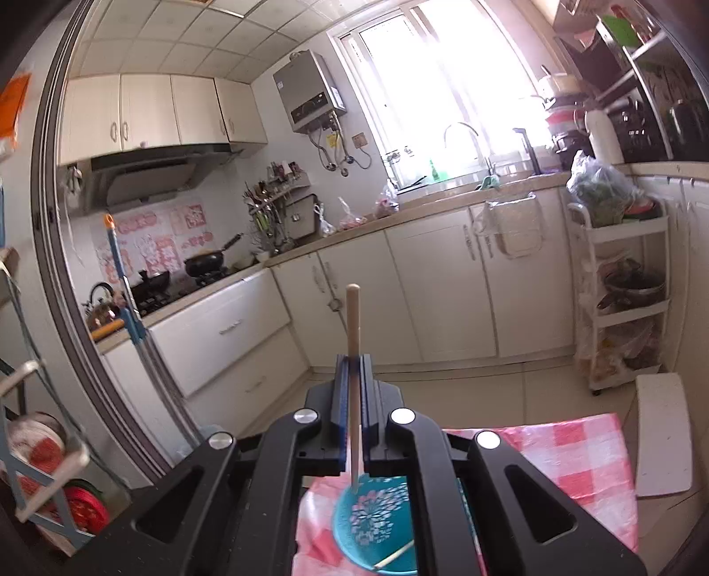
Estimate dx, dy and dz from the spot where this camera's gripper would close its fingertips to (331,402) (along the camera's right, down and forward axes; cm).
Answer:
(-0.9, 0.0, -4.0)

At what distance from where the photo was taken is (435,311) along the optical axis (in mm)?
1150

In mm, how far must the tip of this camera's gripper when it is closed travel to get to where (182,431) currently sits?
646

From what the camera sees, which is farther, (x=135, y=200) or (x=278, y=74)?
(x=278, y=74)

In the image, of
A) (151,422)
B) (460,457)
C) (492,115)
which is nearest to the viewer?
(460,457)

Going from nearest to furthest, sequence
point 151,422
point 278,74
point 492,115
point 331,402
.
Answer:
point 331,402 → point 151,422 → point 492,115 → point 278,74

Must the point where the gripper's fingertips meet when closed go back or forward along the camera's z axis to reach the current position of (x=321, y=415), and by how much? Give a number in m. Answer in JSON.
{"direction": "back", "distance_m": 0.045}

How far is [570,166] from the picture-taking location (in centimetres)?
88.8

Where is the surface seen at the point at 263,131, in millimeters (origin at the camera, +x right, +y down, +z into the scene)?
(-704, -1286, 1755)

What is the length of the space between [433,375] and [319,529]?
1.077 m

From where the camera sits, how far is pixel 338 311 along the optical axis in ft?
4.539

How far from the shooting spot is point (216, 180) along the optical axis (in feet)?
5.898

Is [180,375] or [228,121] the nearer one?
[180,375]

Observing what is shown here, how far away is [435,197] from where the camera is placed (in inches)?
56.55

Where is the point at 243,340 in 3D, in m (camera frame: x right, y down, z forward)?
(-0.551, 0.217, 1.260)

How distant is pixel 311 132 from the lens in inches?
62.31

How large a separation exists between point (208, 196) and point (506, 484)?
219.2 centimetres

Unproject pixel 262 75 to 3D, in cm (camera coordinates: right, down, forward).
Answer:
(-73.5, -177.8, 155.9)

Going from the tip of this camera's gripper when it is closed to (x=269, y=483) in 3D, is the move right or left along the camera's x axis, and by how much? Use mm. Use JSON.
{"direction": "left", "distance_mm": 22}

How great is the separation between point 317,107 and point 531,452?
182.5 cm

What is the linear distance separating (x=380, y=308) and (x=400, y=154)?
97.6 centimetres

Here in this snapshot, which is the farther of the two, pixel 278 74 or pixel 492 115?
pixel 278 74

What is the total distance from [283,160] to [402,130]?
0.877 m

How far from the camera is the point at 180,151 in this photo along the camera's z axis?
1090 mm

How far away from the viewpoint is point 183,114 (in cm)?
115.4

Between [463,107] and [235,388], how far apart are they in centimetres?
197.3

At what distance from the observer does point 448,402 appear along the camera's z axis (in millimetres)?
1051
